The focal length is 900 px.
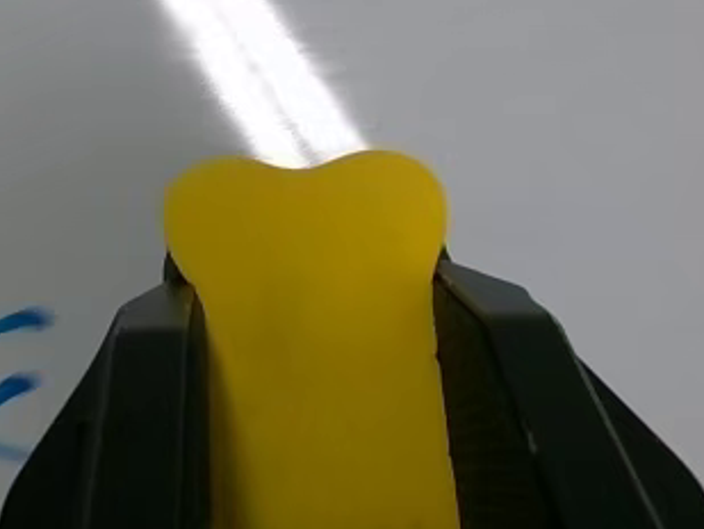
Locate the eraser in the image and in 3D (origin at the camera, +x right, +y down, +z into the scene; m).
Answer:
(326,432), at (-0.003, 0.016, 0.088)

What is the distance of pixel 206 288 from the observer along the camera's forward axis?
0.298 feet

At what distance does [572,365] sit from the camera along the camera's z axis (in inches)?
3.11

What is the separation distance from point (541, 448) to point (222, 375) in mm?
33

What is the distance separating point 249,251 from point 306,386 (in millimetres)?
15

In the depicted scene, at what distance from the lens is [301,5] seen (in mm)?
150

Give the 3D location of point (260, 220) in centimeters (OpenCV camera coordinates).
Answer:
(-0.9, -0.5, 9.3)

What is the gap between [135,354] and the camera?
0.256 feet

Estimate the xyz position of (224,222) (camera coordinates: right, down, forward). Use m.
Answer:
(-0.013, -0.004, 0.092)

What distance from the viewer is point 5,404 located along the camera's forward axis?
131 millimetres

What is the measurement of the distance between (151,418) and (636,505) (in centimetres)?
3.6

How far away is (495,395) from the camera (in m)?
0.08

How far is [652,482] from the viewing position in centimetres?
7.1

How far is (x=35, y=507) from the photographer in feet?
0.21

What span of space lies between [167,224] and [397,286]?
2.5 cm
